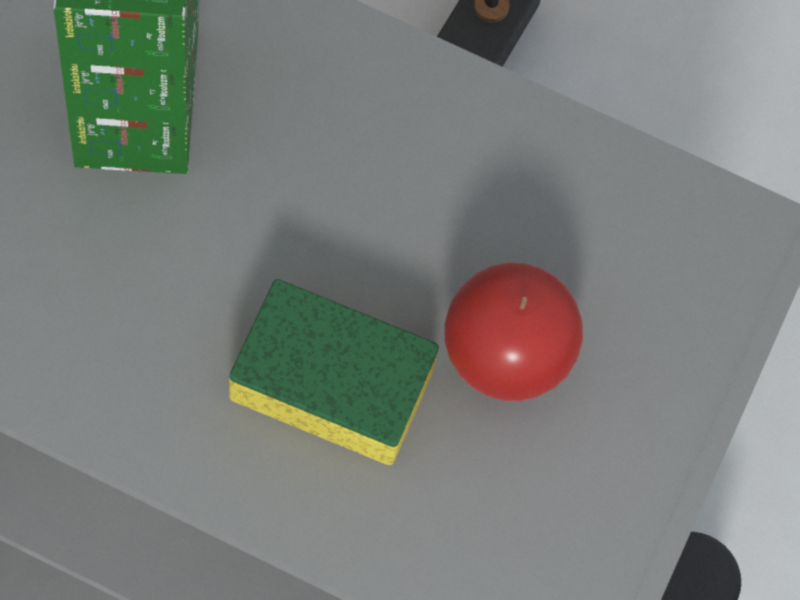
1. What distance is the box near (129, 81) from the camera at?
a) 2212 millimeters
b) 1058 millimeters
c) 506 millimeters
d) 4626 millimeters
b
2. Which is closest to the camera between point (695, 552) and the sponge near (332, 371)?
a) point (695, 552)
b) the sponge near (332, 371)
b
3. Between point (470, 2) and point (749, 241), which is at greater depth?
a) point (470, 2)
b) point (749, 241)
a
4. Please determine how far apart the box near (129, 81) and the sponge near (332, 371) are.
a) 247 millimeters
b) 176 millimeters
b
5. What distance is point (513, 247) from the camera at?
a) 3578 millimeters
b) 1150 millimeters
c) 2029 millimeters
b
6. Where along the depth axis is point (771, 375), counting from the camera?
a) 1022 millimeters
b) 4290 millimeters
c) 1648 millimeters
d) 2659 millimeters
c
7. Say the depth of point (560, 518).
a) 1093 millimeters
b) 761 millimeters
c) 1570 millimeters
a
